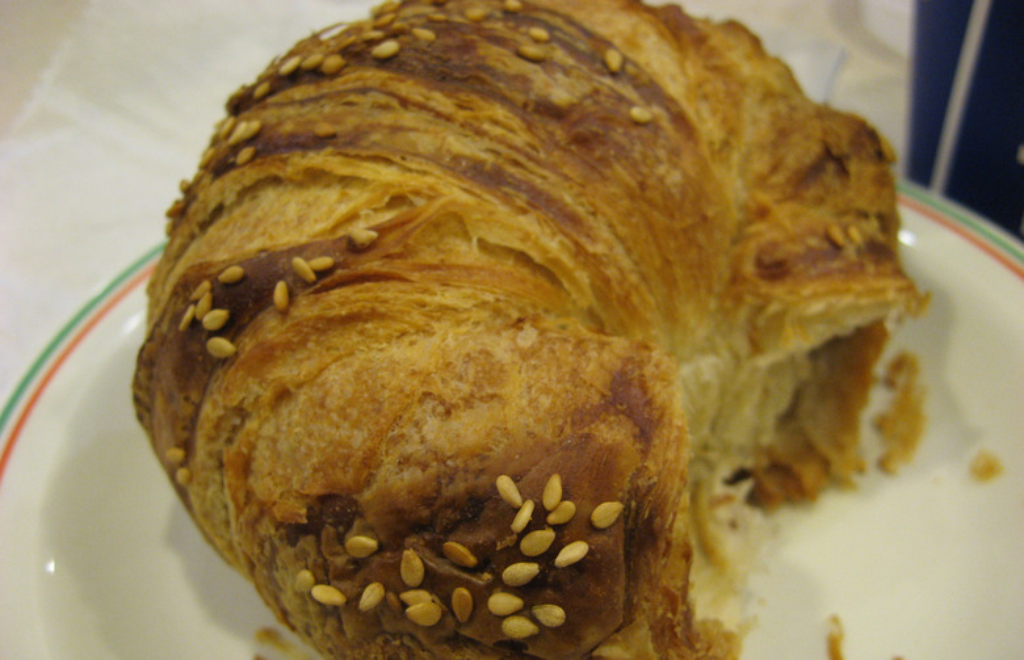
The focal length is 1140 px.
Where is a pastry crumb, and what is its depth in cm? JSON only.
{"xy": [901, 413], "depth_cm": 14.2}
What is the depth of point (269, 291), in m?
0.104
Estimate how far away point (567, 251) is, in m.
0.108
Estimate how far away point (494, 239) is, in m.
0.107
